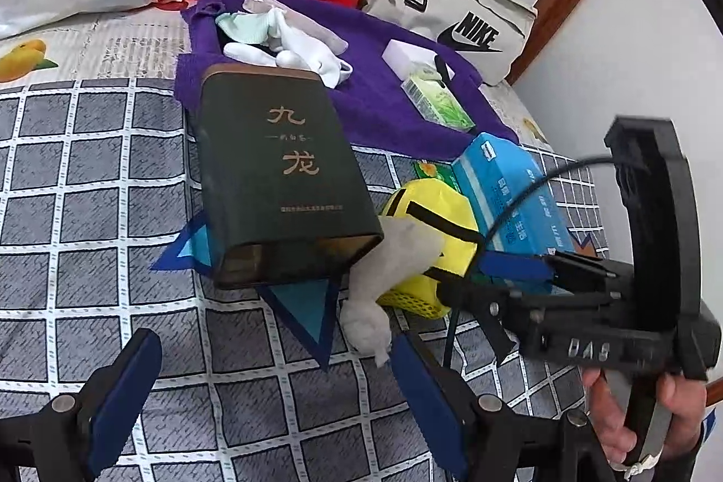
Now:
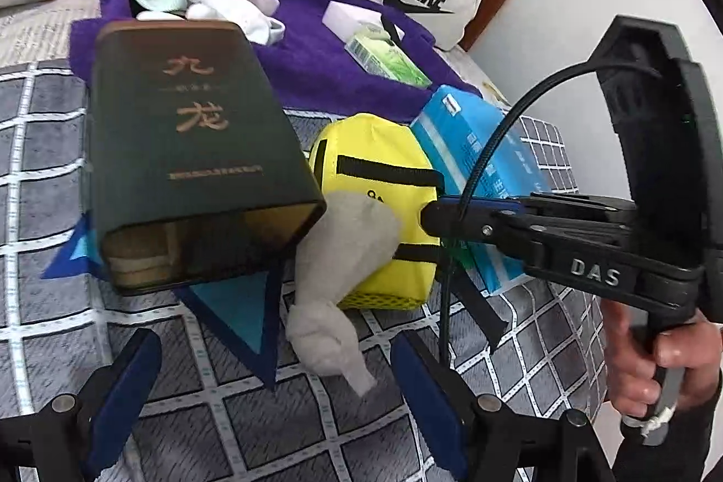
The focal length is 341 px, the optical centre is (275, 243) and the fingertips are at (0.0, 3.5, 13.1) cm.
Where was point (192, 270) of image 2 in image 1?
[271, 274]
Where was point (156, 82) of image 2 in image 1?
[261, 128]
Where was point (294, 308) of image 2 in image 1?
[347, 304]
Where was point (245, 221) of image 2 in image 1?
[319, 241]
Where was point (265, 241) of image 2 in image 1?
[331, 254]
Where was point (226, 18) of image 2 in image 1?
[309, 66]
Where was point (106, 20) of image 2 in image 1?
[208, 58]
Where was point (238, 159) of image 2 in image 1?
[326, 198]
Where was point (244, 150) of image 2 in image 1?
[330, 191]
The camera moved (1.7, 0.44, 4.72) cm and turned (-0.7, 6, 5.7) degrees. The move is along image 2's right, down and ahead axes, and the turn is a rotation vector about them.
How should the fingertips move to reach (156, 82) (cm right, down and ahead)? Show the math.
Same point in image 1: (261, 128)
Lens distortion: too large to triangulate
Depth by eye ≈ 11.6 cm
Right of the camera ≈ -4.7 cm
Down from the camera ≈ -6.3 cm
From the fingertips = (right, down, depth) − fingertips = (-4.7, -6.3, 11.6) − (0.0, 3.5, 13.1) = (-4.7, -9.8, -1.5) cm
Between the fingers? no
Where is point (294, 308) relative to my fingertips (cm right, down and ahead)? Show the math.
Same point in image 1: (347, 304)
Lens distortion: too large to triangulate
Depth by eye ≈ 13.9 cm
Right of the camera = (x − centre x) × depth / focal length = (294 − 275) × 13.9 / 341 = 0.8 cm
Down from the camera = (y − centre y) × depth / focal length = (308 − 243) × 13.9 / 341 = 2.6 cm
From the fingertips = (right, down, depth) − fingertips = (0.8, 2.6, 13.9) − (0.0, 3.5, 13.1) = (0.8, -0.9, 0.8) cm
Between the fingers? maybe
